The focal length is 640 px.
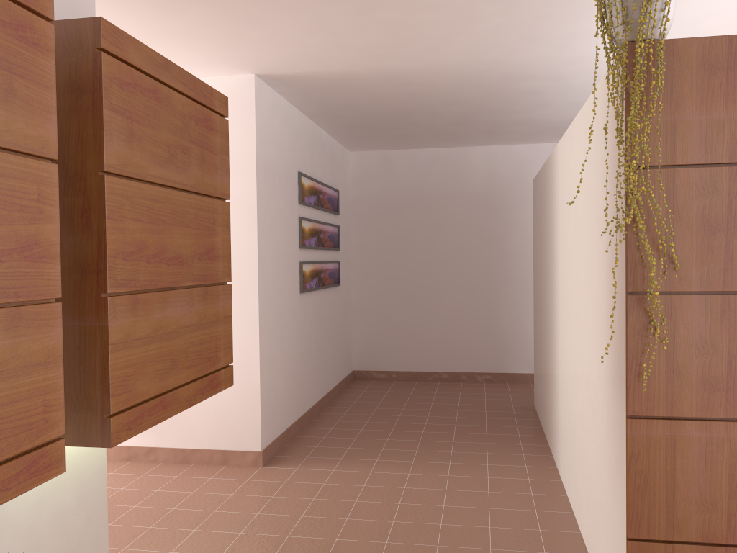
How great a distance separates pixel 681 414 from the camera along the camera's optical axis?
6.67 feet

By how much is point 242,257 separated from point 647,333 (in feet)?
8.75

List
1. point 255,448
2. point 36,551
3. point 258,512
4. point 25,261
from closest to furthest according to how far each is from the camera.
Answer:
point 25,261, point 36,551, point 258,512, point 255,448

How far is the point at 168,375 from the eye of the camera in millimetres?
2122

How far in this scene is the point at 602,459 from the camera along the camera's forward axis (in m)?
2.49

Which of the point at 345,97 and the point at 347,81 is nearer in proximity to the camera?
the point at 347,81

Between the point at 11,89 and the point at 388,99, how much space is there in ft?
11.6

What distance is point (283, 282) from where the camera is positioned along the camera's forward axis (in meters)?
4.58

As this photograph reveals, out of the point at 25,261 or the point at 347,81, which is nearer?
the point at 25,261

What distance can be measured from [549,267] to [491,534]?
1.94 m

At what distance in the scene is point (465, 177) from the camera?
267 inches

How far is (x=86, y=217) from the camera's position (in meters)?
1.79

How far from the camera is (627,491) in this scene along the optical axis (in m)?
2.07

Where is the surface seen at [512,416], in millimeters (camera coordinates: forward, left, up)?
(5300, -1192, -1162)

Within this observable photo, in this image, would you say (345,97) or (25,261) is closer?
(25,261)

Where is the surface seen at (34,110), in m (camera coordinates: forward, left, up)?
(1.49, 0.78, 0.39)

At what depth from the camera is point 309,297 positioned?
207 inches

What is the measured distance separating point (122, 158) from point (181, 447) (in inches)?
110

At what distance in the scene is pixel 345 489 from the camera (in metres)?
3.66

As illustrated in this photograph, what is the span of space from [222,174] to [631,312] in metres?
1.62

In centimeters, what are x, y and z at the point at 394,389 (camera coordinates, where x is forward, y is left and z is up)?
(644, -26, -114)

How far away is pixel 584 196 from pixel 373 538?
186 centimetres

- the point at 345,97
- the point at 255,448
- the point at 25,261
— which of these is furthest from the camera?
the point at 345,97
